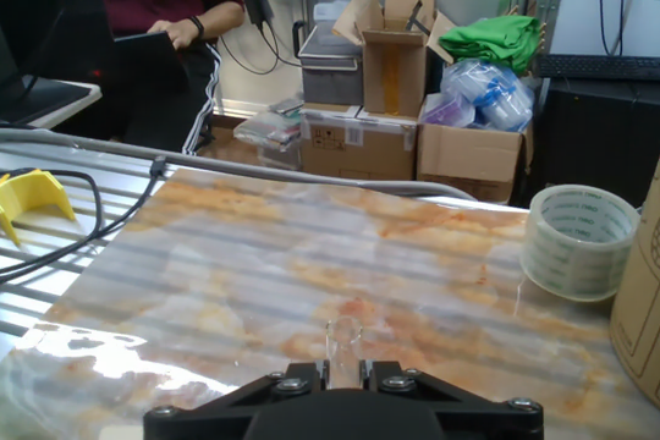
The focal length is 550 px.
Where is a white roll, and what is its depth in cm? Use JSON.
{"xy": [583, 220], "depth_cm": 53.4}
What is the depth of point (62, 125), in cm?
106.5
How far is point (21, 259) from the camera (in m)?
0.542
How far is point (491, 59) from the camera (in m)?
1.582
